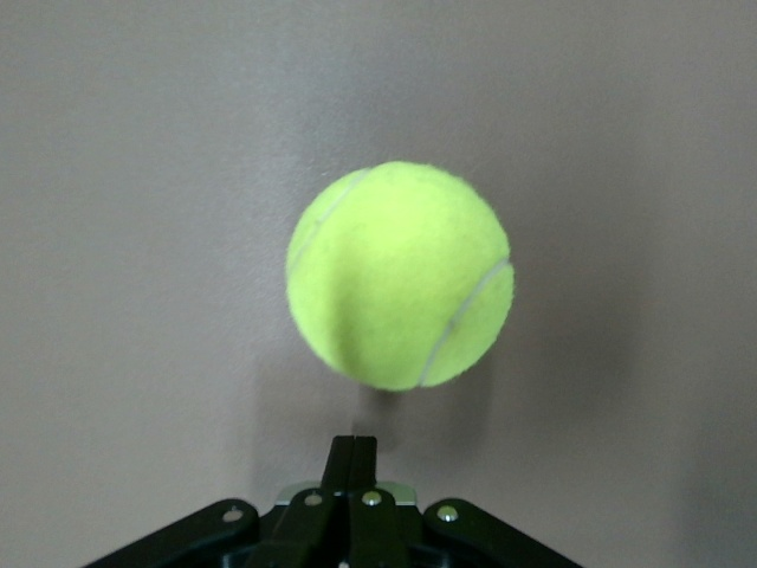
Q: open gripper how much for the yellow-green tennis ball? [mm] Number only.
A: 61
